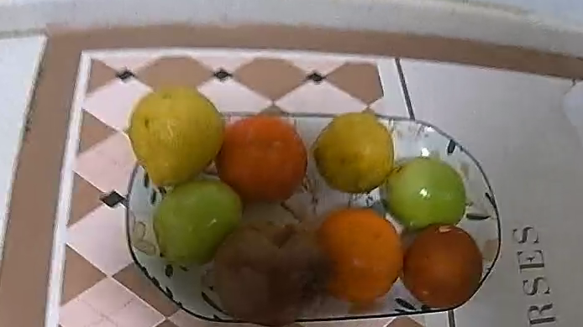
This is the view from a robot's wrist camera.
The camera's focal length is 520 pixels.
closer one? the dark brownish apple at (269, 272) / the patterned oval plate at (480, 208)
The dark brownish apple.
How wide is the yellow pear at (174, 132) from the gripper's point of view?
6.0 cm.
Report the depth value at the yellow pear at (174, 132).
31.3 cm.
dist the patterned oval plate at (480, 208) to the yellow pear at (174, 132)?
23.9 cm.
